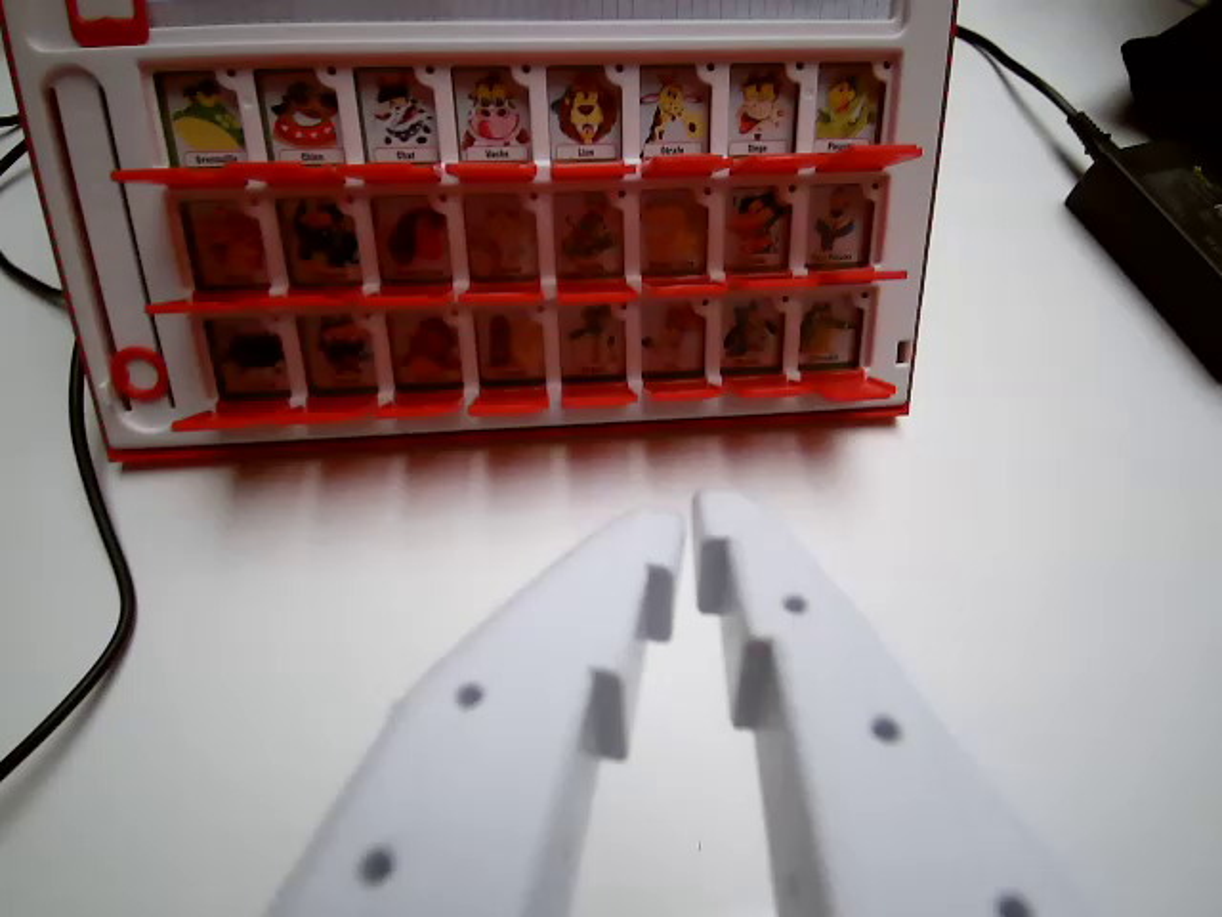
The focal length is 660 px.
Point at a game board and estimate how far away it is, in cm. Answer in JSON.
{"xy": [898, 230], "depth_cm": 24.7}
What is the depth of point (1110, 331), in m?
0.305
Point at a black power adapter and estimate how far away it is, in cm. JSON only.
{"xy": [1156, 211], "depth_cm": 30.3}
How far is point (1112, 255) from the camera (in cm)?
32.7
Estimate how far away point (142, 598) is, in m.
0.226
